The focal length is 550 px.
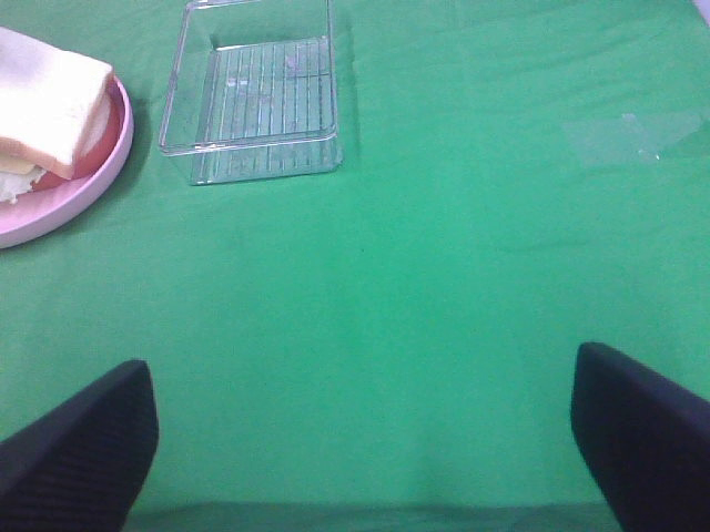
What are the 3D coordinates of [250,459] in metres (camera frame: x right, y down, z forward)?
(-0.061, 0.123, 0.323)

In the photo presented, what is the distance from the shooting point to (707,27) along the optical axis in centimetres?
48.4

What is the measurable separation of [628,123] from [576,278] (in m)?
0.150

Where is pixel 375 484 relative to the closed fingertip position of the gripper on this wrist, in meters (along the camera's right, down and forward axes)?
(0.011, 0.101, 0.188)

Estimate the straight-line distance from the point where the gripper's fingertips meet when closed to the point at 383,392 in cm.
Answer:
22.3

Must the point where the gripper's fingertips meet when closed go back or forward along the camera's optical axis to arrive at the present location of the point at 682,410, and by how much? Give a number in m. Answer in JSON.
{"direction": "back", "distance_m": 0.033}

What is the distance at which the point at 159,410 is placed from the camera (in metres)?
0.344

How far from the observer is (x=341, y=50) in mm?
514

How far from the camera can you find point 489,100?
46.1cm

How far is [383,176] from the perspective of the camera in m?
0.427

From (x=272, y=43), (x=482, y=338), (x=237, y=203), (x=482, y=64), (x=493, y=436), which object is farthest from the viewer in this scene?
(x=272, y=43)

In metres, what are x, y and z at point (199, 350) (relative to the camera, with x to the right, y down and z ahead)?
(-0.101, 0.068, 0.362)

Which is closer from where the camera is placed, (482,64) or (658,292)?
(658,292)

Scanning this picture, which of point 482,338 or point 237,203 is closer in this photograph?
point 482,338

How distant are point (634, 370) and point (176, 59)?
17.27 inches

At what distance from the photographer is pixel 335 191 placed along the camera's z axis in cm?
42.4

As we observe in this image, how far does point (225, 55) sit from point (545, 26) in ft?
0.970

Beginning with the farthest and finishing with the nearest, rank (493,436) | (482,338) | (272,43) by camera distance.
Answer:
(272,43) → (482,338) → (493,436)

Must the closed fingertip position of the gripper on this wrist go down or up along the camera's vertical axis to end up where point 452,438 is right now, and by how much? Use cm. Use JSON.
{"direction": "down", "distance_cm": 7.8}

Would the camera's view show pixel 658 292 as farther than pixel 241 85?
No

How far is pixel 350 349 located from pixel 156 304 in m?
0.139

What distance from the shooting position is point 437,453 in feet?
1.031

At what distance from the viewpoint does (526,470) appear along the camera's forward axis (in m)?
0.305

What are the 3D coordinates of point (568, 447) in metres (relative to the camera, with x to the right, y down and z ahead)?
(0.118, 0.111, 0.310)

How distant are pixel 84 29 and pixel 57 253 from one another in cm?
28.0

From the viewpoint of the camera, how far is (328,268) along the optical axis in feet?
1.268

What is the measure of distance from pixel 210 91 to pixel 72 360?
10.22 inches
